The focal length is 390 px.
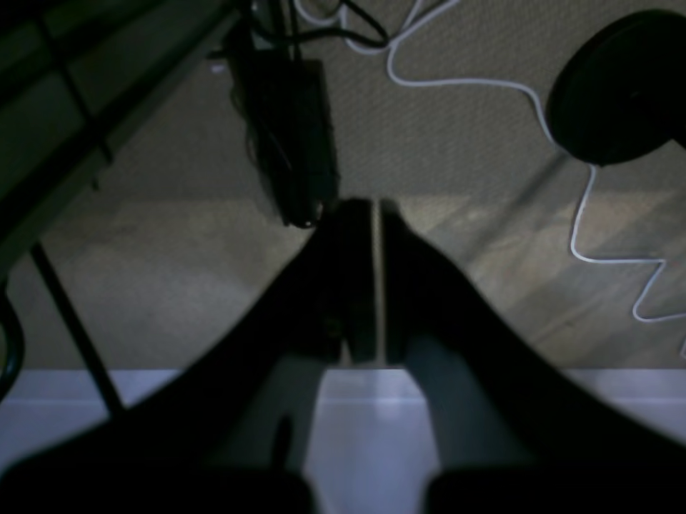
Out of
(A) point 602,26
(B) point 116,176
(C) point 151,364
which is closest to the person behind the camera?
(A) point 602,26

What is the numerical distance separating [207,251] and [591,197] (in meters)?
0.760

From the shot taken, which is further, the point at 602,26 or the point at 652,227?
the point at 652,227

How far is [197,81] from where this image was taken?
1.931 feet

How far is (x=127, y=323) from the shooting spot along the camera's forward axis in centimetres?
99.3

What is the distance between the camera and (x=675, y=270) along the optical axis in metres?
0.831

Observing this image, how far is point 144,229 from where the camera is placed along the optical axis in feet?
2.585

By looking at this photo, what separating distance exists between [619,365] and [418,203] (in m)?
0.910

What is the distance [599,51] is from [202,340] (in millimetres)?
1019

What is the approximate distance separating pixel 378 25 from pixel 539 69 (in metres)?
0.244

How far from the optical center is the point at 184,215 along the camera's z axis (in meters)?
0.761

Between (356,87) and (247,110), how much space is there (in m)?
0.165

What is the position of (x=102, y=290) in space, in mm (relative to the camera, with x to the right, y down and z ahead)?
(-531, 76, 914)

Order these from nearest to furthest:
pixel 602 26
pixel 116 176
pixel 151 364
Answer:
pixel 602 26, pixel 116 176, pixel 151 364

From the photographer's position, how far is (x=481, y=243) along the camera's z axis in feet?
2.592

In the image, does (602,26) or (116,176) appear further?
(116,176)

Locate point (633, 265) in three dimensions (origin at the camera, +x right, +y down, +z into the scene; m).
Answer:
(0.651, 0.019, 0.824)

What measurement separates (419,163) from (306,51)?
0.250 meters

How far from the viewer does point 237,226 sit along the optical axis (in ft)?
2.549

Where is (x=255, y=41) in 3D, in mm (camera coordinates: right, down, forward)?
(-111, -277, 514)

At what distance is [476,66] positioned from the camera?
55.6 centimetres

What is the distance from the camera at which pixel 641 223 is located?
743 mm

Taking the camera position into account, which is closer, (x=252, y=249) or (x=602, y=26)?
(x=602, y=26)
